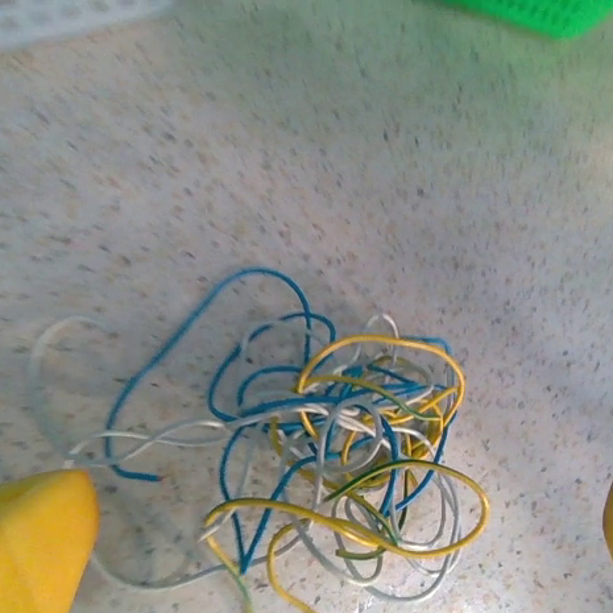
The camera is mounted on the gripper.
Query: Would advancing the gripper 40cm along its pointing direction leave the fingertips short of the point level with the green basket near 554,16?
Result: No.
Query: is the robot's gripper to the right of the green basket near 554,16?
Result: No.
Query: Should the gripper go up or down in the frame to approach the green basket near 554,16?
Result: Up.
